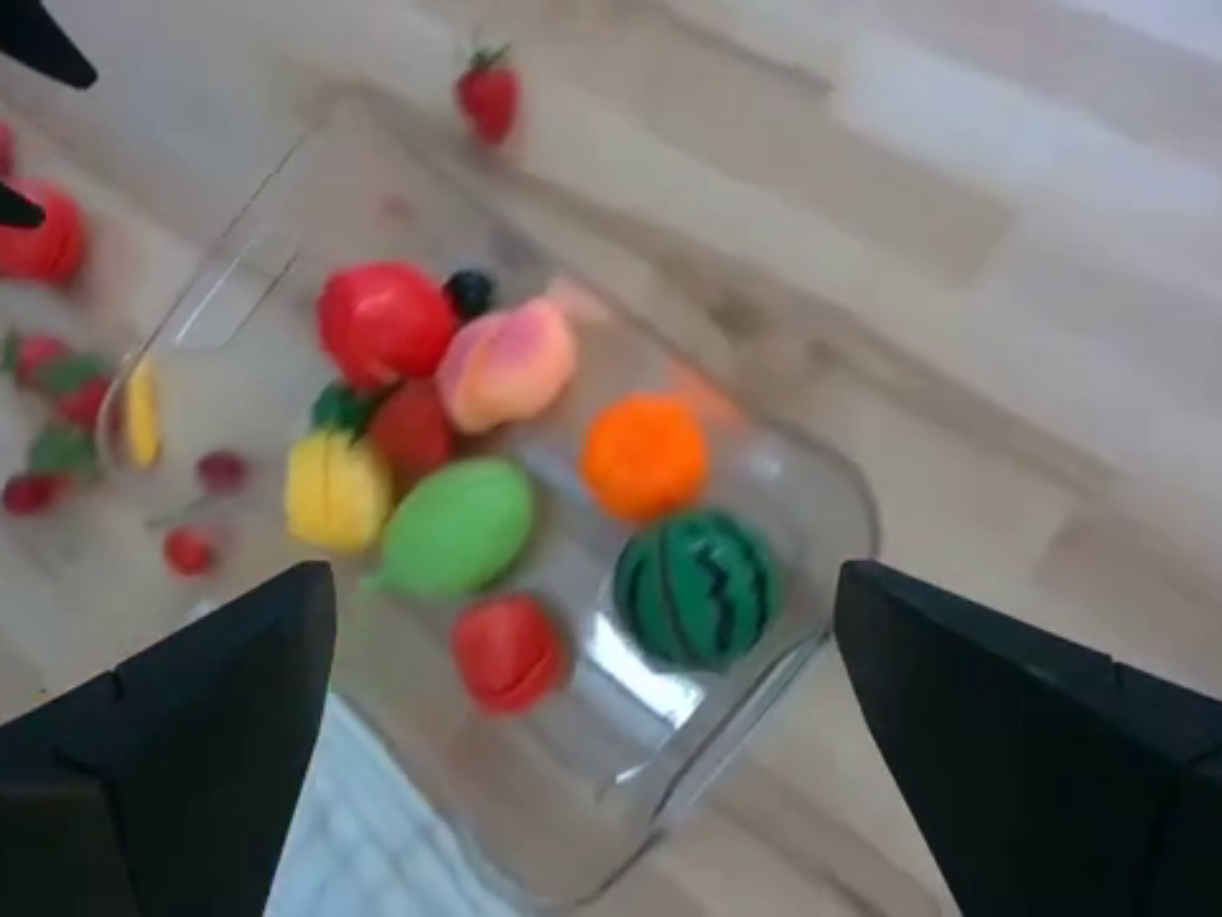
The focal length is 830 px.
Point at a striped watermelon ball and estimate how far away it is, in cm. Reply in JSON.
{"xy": [701, 587], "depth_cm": 29.0}
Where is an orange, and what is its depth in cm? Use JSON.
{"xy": [642, 454], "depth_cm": 32.4}
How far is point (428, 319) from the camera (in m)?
0.36
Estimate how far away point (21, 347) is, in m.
0.43
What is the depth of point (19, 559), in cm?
44.6
